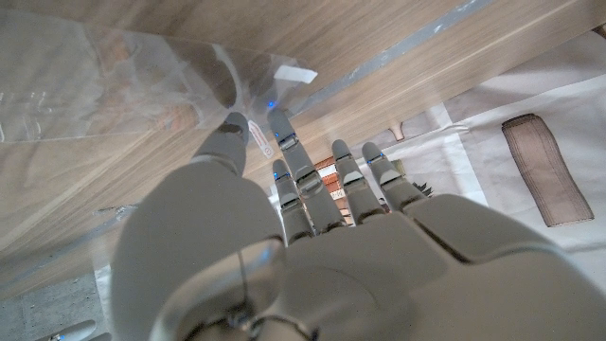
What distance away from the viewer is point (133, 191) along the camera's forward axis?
0.208 meters

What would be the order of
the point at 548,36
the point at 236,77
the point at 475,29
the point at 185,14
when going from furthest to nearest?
the point at 548,36 > the point at 475,29 > the point at 236,77 > the point at 185,14

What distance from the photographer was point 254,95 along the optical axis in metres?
0.136

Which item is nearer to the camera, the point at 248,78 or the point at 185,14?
the point at 185,14

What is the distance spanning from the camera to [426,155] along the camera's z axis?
14.95 inches

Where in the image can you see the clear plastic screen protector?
(115, 86)

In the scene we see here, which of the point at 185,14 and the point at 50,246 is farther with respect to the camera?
the point at 50,246

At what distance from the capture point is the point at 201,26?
0.082 metres

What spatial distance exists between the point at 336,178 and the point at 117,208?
351mm

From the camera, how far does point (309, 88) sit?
0.154 metres

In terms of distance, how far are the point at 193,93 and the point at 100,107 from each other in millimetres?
41

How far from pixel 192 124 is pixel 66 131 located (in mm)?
58

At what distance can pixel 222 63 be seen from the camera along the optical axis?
0.103 m

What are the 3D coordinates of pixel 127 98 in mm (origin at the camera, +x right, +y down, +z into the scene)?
(-81, -34, 100)

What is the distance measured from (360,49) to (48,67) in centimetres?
14.6

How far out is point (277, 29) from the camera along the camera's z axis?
0.316ft

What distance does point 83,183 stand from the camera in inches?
6.10

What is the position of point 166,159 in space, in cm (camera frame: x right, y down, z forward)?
(-10.7, -1.2, 17.1)
